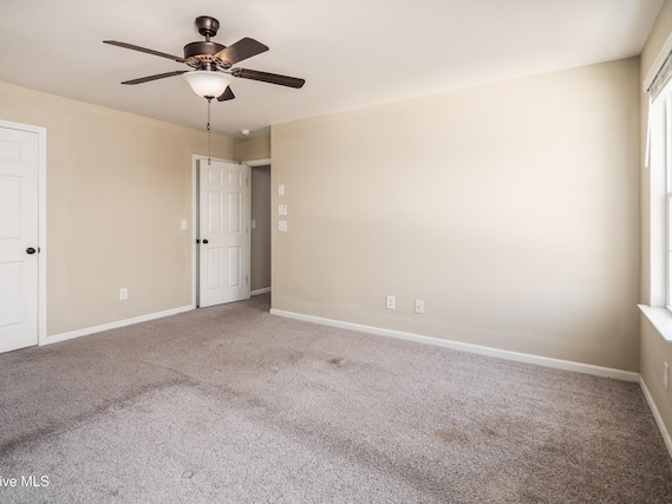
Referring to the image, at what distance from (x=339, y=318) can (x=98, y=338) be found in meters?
2.54

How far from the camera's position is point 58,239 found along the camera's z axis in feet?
12.4

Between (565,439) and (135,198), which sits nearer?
(565,439)

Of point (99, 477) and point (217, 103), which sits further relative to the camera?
point (217, 103)

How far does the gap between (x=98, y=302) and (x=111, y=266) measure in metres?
0.42

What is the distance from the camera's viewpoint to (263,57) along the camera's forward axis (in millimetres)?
2869

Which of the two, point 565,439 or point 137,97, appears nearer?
point 565,439

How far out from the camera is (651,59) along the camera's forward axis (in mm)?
2549

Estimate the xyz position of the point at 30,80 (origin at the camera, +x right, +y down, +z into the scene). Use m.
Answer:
(-2.67, -1.49, 3.28)

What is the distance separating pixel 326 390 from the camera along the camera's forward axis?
275cm

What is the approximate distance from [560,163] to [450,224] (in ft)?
3.27

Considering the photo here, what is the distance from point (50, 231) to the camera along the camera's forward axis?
12.1ft

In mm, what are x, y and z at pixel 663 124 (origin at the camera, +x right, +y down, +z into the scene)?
(2083, -814, 2570)

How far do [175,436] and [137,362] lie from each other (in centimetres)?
135

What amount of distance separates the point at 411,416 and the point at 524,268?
5.63 feet

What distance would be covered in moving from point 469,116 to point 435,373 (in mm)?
2281

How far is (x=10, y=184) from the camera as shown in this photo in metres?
3.40

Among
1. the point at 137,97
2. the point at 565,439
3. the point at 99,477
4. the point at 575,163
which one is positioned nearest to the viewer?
the point at 99,477

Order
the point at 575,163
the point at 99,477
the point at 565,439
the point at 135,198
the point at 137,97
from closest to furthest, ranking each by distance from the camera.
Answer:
the point at 99,477 < the point at 565,439 < the point at 575,163 < the point at 137,97 < the point at 135,198

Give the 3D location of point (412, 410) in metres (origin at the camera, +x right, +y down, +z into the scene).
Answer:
(0.48, 1.00, 2.49)

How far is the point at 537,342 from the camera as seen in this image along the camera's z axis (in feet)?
11.0

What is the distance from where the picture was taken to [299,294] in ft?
15.6

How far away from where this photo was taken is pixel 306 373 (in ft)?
9.99
